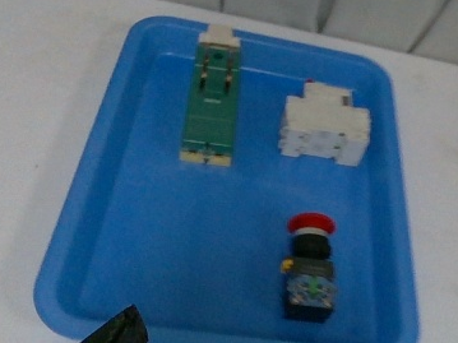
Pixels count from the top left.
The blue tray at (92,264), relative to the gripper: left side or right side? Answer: To reach the blue tray at (92,264), the hand has to go left.
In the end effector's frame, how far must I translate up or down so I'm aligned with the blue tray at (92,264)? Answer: The gripper's vertical error to the blue tray at (92,264), expressed in its own frame, is 0.150 m down.
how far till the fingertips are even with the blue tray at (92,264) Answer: For the fingertips to be even with the blue tray at (92,264), the arm must advance 0.221 m.
